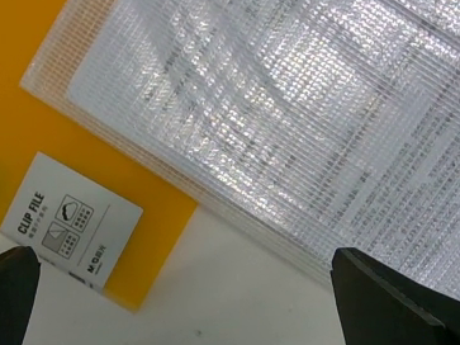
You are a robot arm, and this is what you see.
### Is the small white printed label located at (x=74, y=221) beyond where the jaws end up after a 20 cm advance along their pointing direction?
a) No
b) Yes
a

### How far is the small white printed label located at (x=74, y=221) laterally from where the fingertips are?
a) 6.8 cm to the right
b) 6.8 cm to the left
b

